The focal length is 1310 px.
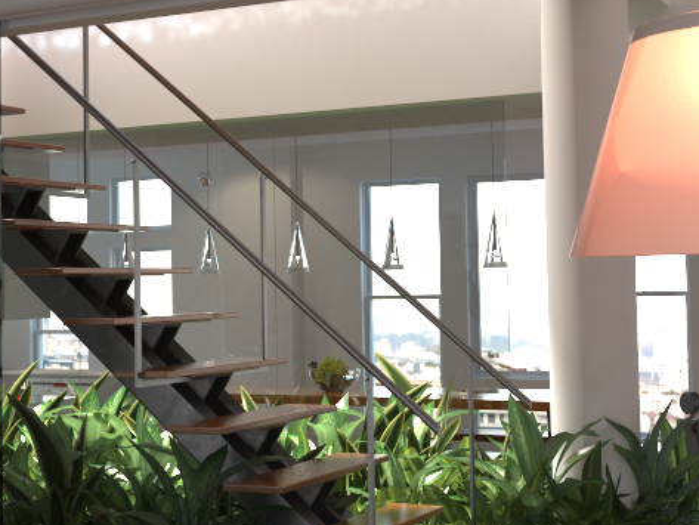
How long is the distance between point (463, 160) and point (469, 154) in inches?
1.5

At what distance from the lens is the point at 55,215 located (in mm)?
7047

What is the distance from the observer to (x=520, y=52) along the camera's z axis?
18.8 ft

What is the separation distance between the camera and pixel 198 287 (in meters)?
6.64

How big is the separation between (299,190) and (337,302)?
0.58 m

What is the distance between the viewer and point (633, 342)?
481 cm

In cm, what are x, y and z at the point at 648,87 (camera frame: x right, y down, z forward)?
(29, -17, 128)

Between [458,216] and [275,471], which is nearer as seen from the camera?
[275,471]

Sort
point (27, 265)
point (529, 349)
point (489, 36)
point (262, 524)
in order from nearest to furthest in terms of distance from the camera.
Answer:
1. point (262, 524)
2. point (27, 265)
3. point (489, 36)
4. point (529, 349)

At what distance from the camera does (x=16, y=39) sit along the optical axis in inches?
169

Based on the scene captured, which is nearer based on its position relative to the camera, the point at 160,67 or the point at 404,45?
the point at 404,45

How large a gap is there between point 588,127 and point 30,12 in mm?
2037

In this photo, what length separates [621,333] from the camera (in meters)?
4.77

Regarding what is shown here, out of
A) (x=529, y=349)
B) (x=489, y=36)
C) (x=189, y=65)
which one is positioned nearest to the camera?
(x=489, y=36)

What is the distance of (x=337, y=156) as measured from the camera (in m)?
6.29

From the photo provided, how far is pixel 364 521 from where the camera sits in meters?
4.22

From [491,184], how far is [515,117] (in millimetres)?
748

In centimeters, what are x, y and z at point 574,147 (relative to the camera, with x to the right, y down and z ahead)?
(82, -42, 478)

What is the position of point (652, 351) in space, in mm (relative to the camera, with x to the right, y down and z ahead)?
(2373, 693, 10301)

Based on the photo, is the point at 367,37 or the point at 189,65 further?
the point at 189,65

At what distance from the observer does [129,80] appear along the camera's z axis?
666cm

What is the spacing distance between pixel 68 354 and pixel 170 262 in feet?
2.65

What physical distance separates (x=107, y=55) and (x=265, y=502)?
3275 millimetres
